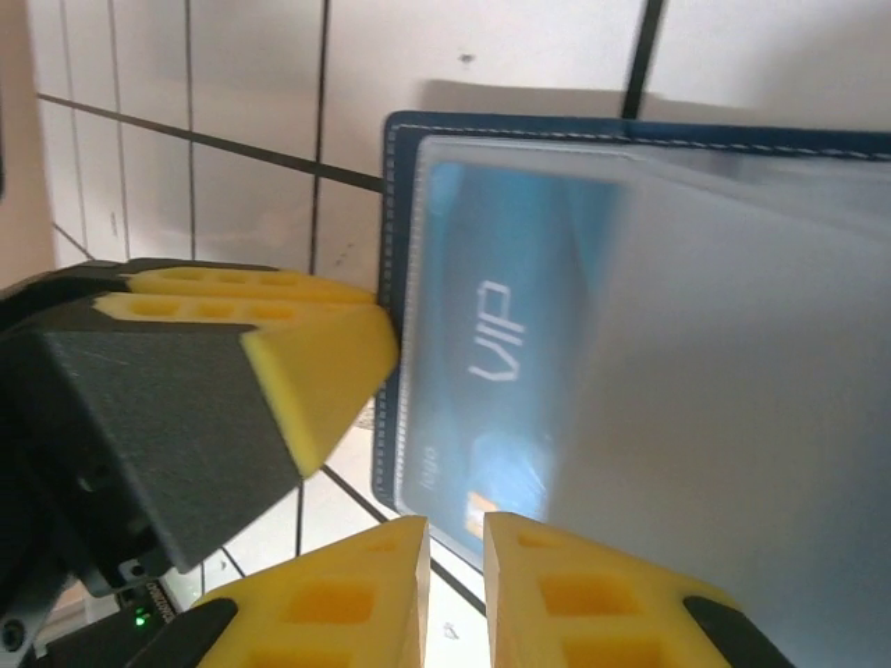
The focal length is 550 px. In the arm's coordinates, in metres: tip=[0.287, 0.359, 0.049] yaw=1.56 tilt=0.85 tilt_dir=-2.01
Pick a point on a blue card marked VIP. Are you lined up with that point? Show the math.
Blue card marked VIP: pixel (501, 334)
Going straight down, the gripper lands at: (543, 499)
Gap right in the picture ≈ -0.009 m
Gap up in the picture ≈ 0.033 m
Picture right, in the arm's axes = (cos(yaw), sin(yaw)) = (cos(1.56), sin(1.56)) = (0.011, 1.000)
Picture up, in the arm's axes = (-sin(yaw), cos(yaw)) = (-1.000, 0.011)
Move = gap right * picture right + gap up * picture up = -0.009 * (0.011, 1.000) + 0.033 * (-1.000, 0.011) = (-0.033, -0.009) m
New position = tip + move = (0.287, 0.359) + (-0.033, -0.009) = (0.254, 0.350) m
Length of the move = sqrt((-0.033)^2 + (-0.009)^2) = 0.034 m
Lined up (within 0.02 m)? 0.034 >= 0.02, so no
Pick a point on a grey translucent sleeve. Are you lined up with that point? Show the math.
Grey translucent sleeve: pixel (738, 390)
Going straight down, the gripper lands at: (543, 499)
Gap right in the picture ≈ 0.035 m
Gap up in the picture ≈ 0.027 m
Picture right, in the arm's axes = (cos(yaw), sin(yaw)) = (cos(1.56), sin(1.56)) = (0.011, 1.000)
Picture up, in the arm's axes = (-sin(yaw), cos(yaw)) = (-1.000, 0.011)
Move = gap right * picture right + gap up * picture up = 0.035 * (0.011, 1.000) + 0.027 * (-1.000, 0.011) = (-0.027, 0.035) m
New position = tip + move = (0.287, 0.359) + (-0.027, 0.035) = (0.260, 0.394) m
Length of the move = sqrt((-0.027)^2 + 0.035^2) = 0.044 m
Lined up (within 0.02 m)? 0.044 >= 0.02, so no
